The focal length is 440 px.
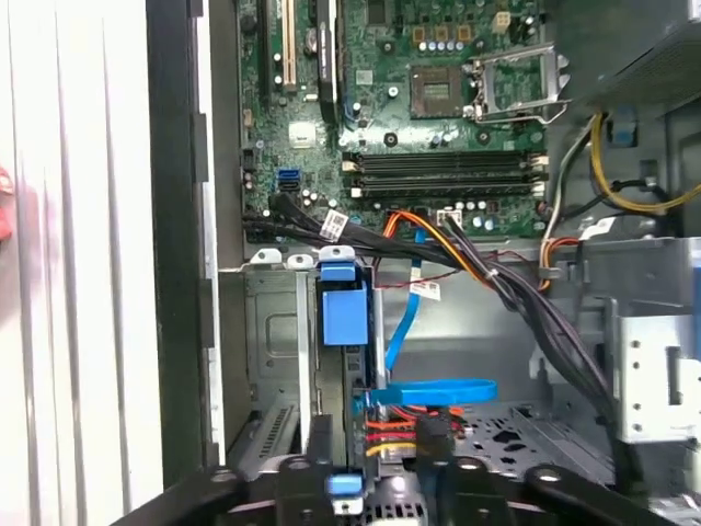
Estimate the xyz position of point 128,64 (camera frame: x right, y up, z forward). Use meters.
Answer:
(-0.188, 0.175, 0.369)

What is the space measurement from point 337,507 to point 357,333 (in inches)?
3.36

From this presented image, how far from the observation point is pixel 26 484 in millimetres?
370

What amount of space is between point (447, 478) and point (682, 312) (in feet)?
0.58

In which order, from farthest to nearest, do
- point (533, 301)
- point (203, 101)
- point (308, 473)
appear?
point (533, 301) → point (203, 101) → point (308, 473)

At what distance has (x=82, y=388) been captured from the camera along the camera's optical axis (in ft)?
1.21

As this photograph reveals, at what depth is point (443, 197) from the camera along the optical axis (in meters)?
0.34

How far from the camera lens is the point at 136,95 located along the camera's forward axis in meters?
0.37

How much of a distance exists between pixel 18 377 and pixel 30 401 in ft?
0.08

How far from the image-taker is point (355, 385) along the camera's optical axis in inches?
8.47

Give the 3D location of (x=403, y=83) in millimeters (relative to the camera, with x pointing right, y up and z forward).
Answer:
(45, 148, 349)

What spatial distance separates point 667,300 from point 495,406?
183 mm

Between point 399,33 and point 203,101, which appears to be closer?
point 203,101

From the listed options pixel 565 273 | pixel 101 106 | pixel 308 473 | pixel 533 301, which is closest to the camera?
pixel 308 473

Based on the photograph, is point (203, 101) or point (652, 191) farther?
point (652, 191)

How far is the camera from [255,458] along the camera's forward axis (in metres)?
0.26

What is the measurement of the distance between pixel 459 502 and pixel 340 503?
136 mm

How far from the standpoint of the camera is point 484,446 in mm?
305

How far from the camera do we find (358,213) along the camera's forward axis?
13.71 inches

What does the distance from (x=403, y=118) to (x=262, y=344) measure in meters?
0.22

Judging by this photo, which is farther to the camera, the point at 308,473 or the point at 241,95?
the point at 241,95

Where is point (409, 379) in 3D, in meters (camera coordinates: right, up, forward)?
(0.052, -0.095, 0.369)

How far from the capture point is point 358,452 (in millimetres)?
210
